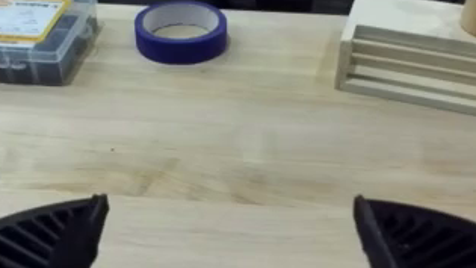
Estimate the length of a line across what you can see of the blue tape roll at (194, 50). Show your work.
Actual size ~ 8.9 cm
Edge pixels: (136, 33), (225, 33)
Size in pixels = 225 - 136 = 89 px
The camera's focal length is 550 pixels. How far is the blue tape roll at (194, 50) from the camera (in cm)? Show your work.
Depth = focal length * actual size / size in pixels = 550 * 8.9 / 89 = 55.0 cm
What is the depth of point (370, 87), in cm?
51.0
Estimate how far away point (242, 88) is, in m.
0.521
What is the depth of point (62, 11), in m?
0.554
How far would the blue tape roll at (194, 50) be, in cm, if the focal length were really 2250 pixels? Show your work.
Depth = focal length * actual size / size in pixels = 2250 * 8.9 / 89 = 225.0 cm
